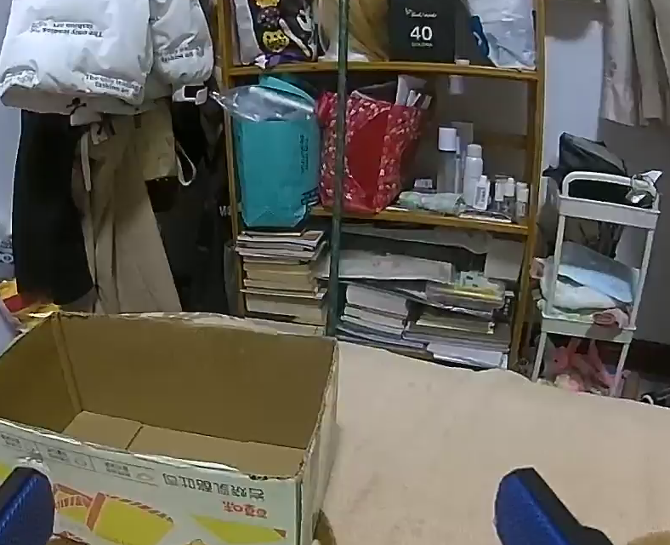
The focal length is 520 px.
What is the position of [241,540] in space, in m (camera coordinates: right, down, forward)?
(-0.052, 0.154, 0.273)

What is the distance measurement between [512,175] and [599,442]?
92.6 centimetres

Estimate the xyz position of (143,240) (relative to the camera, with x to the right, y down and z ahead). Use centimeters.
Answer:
(-45.6, -8.2, 119.9)

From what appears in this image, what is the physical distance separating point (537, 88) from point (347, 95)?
396 mm

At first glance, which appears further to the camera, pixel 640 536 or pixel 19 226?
pixel 19 226

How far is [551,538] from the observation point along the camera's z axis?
0.258 ft

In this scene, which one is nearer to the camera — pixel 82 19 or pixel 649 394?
pixel 82 19

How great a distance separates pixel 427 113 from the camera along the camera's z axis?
3.785 feet

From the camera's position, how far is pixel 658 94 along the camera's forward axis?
97.3cm

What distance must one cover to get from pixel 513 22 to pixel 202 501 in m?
1.04

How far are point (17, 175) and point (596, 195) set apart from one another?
3.995 ft

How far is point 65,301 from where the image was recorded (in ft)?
3.76

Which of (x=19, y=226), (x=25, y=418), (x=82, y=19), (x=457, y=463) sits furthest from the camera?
(x=19, y=226)

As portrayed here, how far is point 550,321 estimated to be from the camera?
0.97 meters

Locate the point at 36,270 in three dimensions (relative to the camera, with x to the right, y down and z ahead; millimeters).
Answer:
(-693, -17, 1086)

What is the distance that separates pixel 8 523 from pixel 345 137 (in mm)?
1067

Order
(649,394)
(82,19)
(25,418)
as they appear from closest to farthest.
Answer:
(25,418), (82,19), (649,394)

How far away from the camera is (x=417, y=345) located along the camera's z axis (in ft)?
4.03

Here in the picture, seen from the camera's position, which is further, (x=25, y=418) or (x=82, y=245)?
(x=82, y=245)

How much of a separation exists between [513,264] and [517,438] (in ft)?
2.55

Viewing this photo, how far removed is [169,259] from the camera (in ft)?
4.07

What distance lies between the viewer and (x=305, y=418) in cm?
40.6

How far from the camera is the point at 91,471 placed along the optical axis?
26.7 cm
